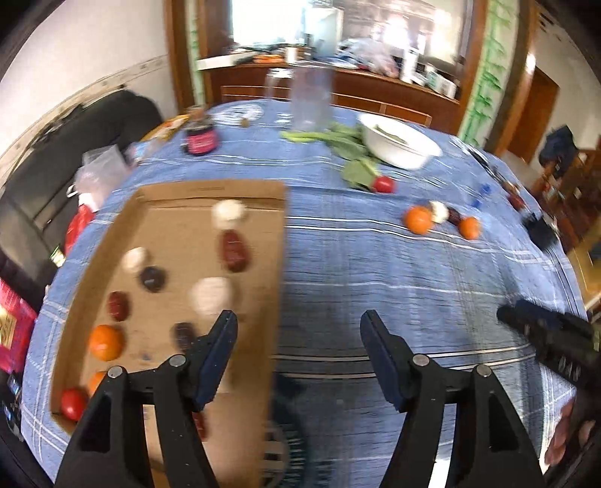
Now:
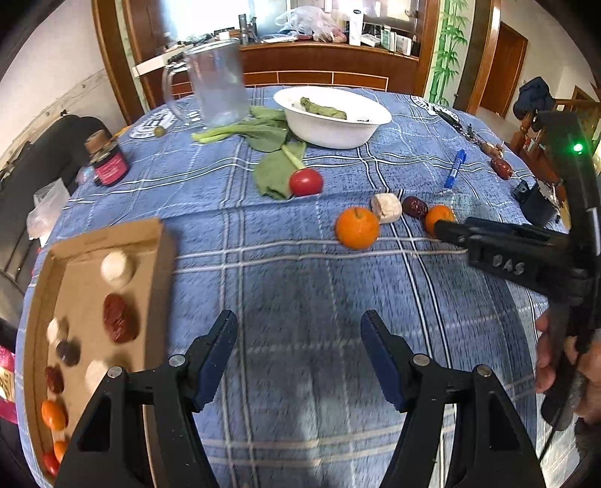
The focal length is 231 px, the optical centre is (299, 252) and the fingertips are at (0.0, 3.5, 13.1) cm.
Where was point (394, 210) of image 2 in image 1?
[443, 214]
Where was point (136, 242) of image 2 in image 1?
[254, 197]
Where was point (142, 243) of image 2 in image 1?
[258, 199]
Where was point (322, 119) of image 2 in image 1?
[395, 144]
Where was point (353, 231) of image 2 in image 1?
[417, 221]
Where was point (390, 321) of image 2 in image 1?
[440, 281]
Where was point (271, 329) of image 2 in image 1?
[367, 272]
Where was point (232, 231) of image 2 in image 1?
[330, 207]
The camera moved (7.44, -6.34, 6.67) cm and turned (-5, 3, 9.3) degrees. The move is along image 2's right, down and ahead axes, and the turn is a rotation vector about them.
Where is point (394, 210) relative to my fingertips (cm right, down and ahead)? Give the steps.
In image 1: (443, 214)
Lens distortion: too large to triangulate
Depth by eye ~ 18.7 cm
Right of the camera ~ 8.3 cm
Down from the camera ~ -3.6 cm
From the fingertips = (right, down, depth) - fingertips = (8.3, -3.6, 18.7) - (0.0, 3.5, 13.1) = (8.3, -7.1, 5.6) cm
Would closing now pinch that exact spot? no
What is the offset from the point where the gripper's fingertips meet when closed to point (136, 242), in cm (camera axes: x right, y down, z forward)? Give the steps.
In image 1: (254, 197)
Lens distortion: too large to triangulate
Depth by eye ~ 17.9 cm
Right of the camera ~ -15.4 cm
Down from the camera ~ -1.0 cm
From the fingertips = (right, down, depth) - fingertips = (-15.4, -1.0, 17.9) - (0.0, 3.5, 13.1) = (-15.4, -4.5, 4.8) cm
Would closing now pinch that exact spot? no
